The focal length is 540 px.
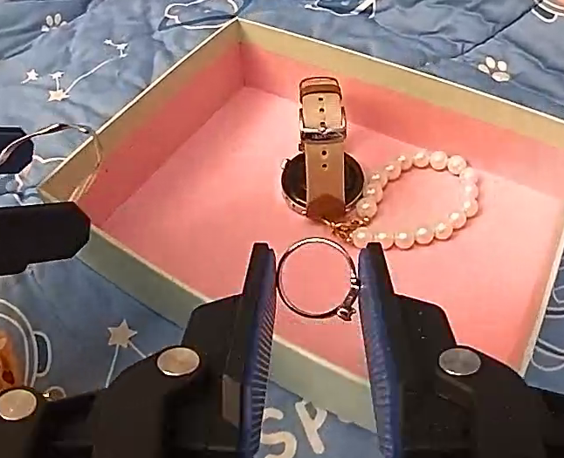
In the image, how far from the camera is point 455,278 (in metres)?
0.230

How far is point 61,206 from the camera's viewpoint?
0.149 m

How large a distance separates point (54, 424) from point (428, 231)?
19.5 centimetres

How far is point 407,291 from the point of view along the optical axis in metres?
0.229

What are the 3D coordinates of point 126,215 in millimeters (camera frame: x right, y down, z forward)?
(-78, -5, 264)

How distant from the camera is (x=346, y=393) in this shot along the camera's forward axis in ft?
0.564

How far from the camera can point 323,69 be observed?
0.892 feet

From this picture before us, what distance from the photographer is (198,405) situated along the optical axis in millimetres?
81

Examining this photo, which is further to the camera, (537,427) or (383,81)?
(383,81)

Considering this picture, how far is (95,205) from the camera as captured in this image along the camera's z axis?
0.248m

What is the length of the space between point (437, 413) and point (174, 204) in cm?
20.7

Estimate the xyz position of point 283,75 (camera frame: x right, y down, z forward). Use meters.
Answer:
(0.000, -0.086, 0.293)

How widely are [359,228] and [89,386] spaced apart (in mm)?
139

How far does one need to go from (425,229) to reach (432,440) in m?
0.174

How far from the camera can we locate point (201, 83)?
0.916 feet

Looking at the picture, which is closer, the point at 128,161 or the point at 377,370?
the point at 377,370

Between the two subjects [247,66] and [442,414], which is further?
[247,66]

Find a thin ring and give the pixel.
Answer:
[316, 279]

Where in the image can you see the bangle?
(15, 160)
